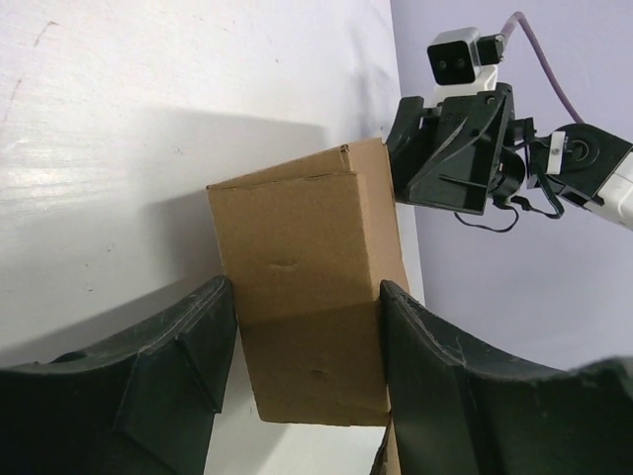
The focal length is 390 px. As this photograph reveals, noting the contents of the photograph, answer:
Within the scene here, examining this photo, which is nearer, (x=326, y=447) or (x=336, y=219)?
(x=336, y=219)

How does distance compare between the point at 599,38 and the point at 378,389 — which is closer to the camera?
the point at 378,389

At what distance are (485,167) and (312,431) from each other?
23.9cm

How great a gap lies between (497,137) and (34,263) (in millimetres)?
312

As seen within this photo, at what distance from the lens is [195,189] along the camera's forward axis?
0.170 meters

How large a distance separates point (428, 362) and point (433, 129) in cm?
32.1

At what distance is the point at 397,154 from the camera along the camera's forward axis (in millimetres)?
334

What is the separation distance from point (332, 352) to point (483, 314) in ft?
1.964

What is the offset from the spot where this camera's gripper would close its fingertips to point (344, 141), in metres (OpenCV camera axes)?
(0.026, -0.106, 0.197)

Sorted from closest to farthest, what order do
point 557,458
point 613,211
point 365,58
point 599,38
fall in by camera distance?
point 557,458 < point 613,211 < point 365,58 < point 599,38

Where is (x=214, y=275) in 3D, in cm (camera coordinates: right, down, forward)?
(-4.9, 1.6, 17.7)

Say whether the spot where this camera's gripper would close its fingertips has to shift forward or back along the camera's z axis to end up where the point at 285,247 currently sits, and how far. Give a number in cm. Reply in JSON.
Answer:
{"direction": "back", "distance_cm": 2.2}

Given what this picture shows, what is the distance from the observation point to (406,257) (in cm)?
54.3

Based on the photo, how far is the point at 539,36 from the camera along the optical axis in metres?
0.550

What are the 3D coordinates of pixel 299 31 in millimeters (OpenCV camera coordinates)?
(-16, -153, 280)

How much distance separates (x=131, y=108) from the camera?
142mm

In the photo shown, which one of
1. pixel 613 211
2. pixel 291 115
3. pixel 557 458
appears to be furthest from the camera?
pixel 613 211

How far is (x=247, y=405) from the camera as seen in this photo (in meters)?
0.192

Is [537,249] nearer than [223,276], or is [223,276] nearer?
[223,276]

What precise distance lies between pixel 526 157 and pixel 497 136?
0.325 feet

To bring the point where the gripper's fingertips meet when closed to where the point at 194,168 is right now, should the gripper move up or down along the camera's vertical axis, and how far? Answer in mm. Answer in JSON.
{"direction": "up", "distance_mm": 48}

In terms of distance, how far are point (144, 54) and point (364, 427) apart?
32.0 centimetres

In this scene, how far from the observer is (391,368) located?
0.119 metres

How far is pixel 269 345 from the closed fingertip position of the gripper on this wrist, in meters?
0.028

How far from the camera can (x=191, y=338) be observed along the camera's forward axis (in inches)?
3.66

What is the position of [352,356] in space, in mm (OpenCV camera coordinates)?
(11, 39, 130)

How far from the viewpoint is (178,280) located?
0.157 meters
